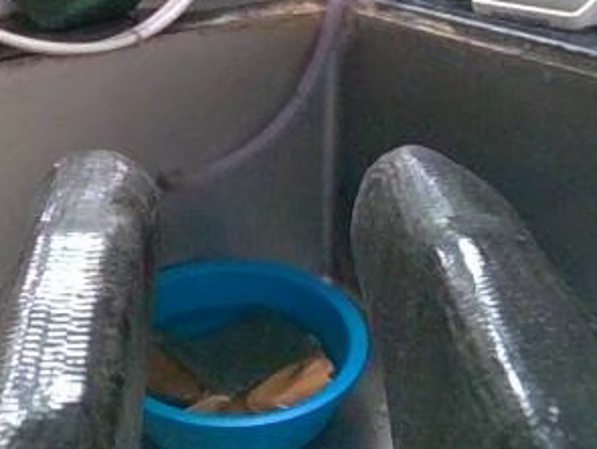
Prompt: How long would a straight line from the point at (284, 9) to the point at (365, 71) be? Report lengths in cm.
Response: Somewhere around 6.9 centimetres.

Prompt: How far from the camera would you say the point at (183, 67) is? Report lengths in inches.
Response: Around 19.8 inches.

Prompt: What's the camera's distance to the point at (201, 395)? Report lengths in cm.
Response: Looks like 48.6 centimetres.

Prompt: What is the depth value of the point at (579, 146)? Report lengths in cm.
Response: 42.4 centimetres.

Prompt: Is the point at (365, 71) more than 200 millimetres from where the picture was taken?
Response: yes

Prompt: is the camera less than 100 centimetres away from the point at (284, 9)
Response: yes

